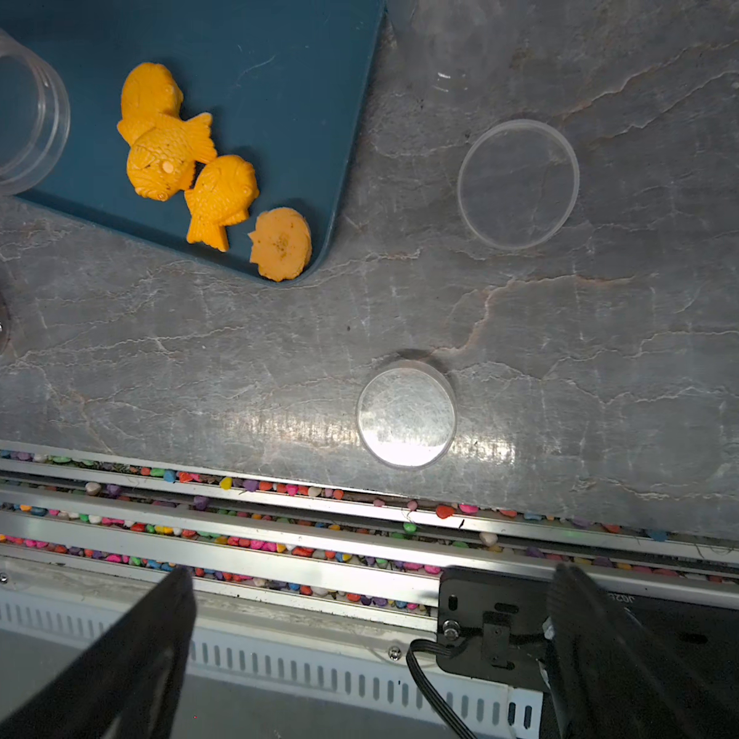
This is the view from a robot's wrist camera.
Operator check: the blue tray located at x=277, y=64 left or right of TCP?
left

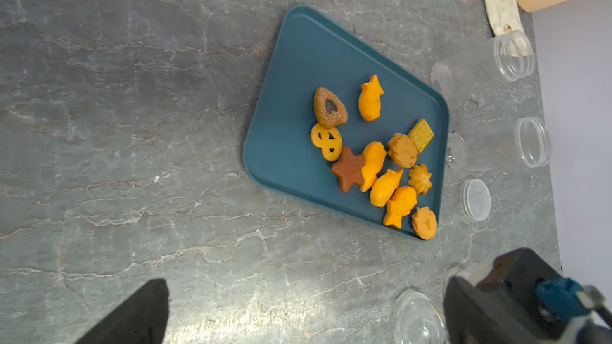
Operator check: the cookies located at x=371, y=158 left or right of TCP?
right

